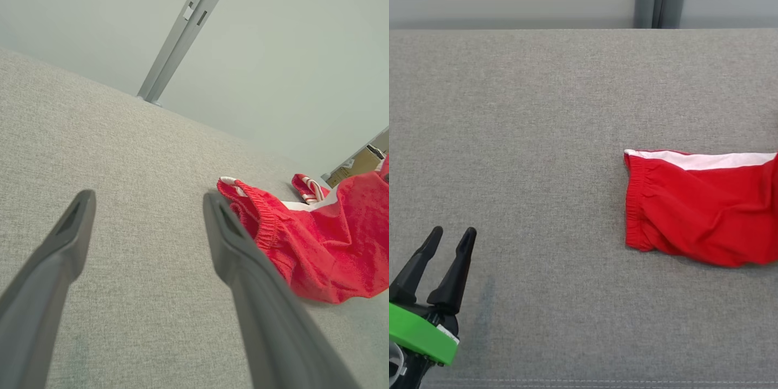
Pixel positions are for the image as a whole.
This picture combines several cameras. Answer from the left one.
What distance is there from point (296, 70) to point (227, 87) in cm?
20.1

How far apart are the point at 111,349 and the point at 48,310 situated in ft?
0.383

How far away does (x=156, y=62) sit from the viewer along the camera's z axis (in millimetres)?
680

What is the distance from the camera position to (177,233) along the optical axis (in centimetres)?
25.1

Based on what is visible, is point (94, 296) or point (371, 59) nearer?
point (94, 296)

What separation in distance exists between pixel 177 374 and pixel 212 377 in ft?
0.096

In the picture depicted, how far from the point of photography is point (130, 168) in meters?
0.268

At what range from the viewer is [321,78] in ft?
2.870

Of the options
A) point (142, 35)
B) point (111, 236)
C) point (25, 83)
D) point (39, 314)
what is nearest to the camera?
point (39, 314)

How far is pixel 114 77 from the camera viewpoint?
2.158ft

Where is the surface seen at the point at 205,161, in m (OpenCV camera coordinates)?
(0.014, -0.045, 0.378)

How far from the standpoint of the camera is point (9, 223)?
159 mm

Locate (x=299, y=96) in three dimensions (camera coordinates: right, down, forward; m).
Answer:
(0.320, -0.303, 0.900)

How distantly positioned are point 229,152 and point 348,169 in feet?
3.318

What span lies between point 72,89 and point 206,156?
7.81 inches

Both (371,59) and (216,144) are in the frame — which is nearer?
(216,144)

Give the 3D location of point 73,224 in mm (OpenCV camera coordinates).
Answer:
(-39, 10, 84)

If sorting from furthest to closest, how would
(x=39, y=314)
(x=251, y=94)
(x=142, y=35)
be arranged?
(x=251, y=94) → (x=142, y=35) → (x=39, y=314)

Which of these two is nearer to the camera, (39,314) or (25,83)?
(39,314)

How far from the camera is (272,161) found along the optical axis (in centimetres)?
54.0

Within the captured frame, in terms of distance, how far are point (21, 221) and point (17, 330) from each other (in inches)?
5.30

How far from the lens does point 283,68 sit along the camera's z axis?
0.810 meters

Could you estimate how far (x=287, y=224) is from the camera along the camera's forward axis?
0.292 meters
